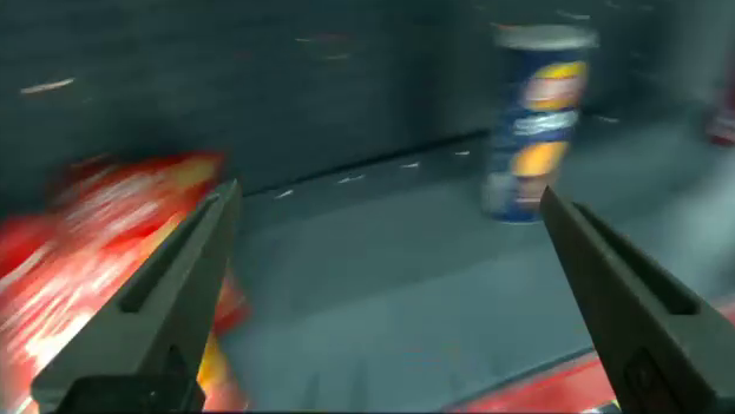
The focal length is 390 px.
3D distance between the standing can near (537,124) and the spot at pixel (616,143) - 30cm.
d(the spot at pixel (431,150), the spot at pixel (81,157)) - 40cm.
the spot at pixel (599,78) or the standing can near (537,124) farther away - The spot at pixel (599,78).
greater camera distance (the spot at pixel (81,157), the spot at pixel (158,284)) - The spot at pixel (81,157).
closer one (the spot at pixel (616,143), the spot at pixel (447,103)) - The spot at pixel (447,103).
